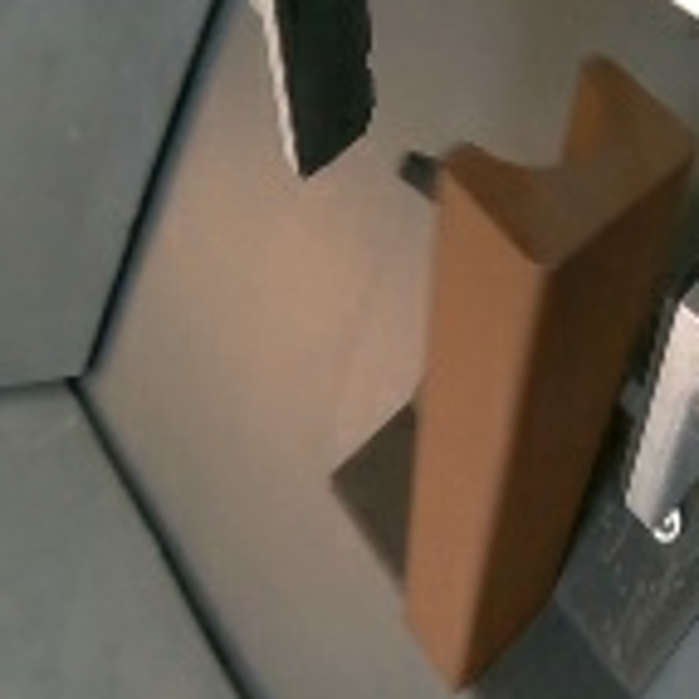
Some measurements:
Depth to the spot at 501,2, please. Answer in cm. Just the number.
28.1

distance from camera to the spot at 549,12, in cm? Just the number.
26.9

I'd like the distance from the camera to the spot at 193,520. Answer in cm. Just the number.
39.6

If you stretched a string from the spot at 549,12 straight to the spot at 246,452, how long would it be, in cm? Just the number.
20.1

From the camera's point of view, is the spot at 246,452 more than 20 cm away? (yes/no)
yes

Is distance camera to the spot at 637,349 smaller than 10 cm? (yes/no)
no

